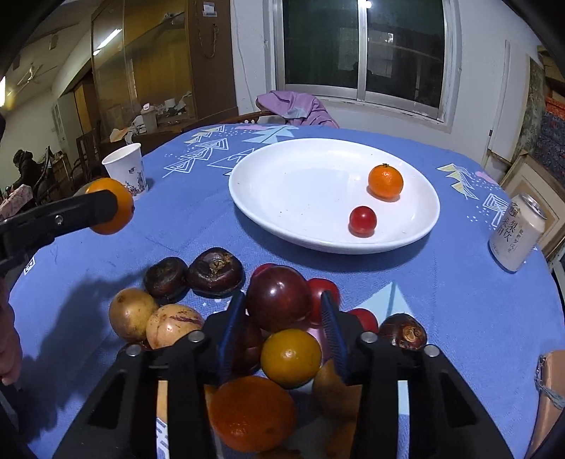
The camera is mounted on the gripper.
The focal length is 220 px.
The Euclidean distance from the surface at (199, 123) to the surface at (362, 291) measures 1196 millimeters.
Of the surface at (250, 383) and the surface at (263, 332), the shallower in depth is the surface at (250, 383).
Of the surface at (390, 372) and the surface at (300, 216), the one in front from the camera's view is the surface at (390, 372).
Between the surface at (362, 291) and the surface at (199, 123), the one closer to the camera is the surface at (362, 291).
